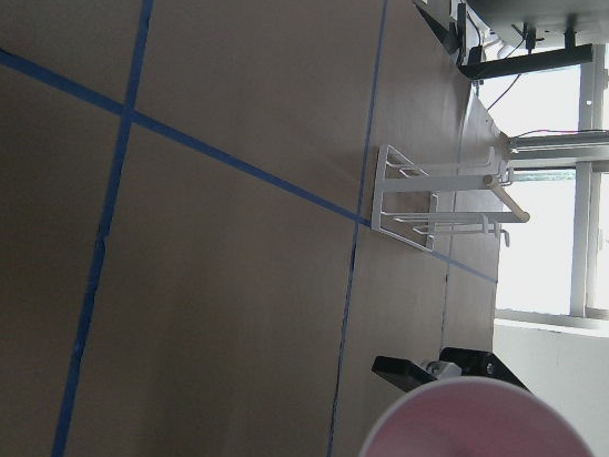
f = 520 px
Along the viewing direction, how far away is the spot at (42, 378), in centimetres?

Around 36.6 centimetres

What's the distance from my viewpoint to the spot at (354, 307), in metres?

Around 0.733 metres

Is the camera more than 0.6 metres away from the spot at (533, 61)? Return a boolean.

True

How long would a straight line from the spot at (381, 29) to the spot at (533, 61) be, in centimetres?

Around 56.8 centimetres

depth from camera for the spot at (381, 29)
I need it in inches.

Around 30.7 inches

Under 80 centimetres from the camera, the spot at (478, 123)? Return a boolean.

False

